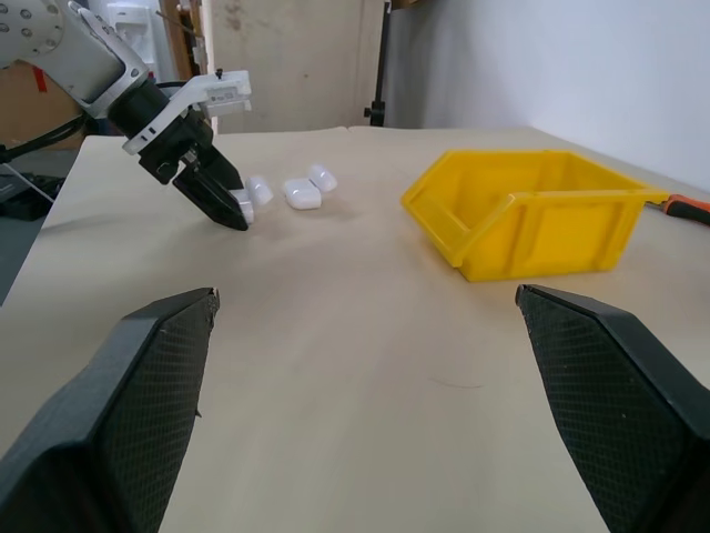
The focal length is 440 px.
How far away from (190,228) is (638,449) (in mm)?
411

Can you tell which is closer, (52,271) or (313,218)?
(52,271)

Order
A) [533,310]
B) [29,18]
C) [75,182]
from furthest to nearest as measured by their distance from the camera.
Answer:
[75,182] > [29,18] > [533,310]

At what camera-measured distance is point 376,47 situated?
1.107m

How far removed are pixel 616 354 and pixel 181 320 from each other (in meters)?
0.074

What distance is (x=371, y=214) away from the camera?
47.3 centimetres

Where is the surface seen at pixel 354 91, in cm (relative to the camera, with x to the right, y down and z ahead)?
(2.0, -45.7, 115.3)

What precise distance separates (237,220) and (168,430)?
346mm

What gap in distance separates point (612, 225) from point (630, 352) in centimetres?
35.3

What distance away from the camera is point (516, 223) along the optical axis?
33.6 cm

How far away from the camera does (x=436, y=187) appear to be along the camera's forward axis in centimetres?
42.8

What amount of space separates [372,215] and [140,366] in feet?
1.363

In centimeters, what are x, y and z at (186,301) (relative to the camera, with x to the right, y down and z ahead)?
(-3.2, 0.7, 8.7)

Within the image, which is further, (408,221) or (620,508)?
(408,221)

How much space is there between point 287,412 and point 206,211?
0.230m

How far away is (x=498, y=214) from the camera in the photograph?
1.062ft

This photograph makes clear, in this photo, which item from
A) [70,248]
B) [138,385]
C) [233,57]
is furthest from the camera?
[233,57]

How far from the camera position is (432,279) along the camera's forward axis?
36.3 cm

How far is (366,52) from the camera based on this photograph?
1.107 meters

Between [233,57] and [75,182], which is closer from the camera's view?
[75,182]

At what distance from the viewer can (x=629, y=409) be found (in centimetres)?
6.5

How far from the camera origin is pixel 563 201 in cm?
33.1

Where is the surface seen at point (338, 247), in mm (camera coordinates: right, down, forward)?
(-7, -16, 404)
